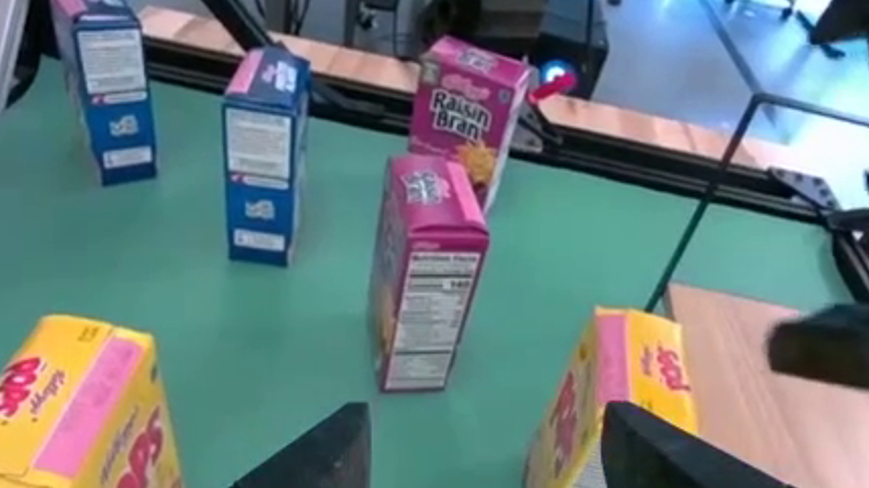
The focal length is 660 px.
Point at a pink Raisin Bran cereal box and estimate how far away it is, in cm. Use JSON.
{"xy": [474, 82], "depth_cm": 47.1}
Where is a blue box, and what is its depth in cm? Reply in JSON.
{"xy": [94, 21], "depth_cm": 42.1}
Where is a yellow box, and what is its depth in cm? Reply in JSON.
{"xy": [49, 480], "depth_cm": 19.1}
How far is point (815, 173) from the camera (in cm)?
68.3
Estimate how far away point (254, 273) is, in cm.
45.4
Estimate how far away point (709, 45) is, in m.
3.54
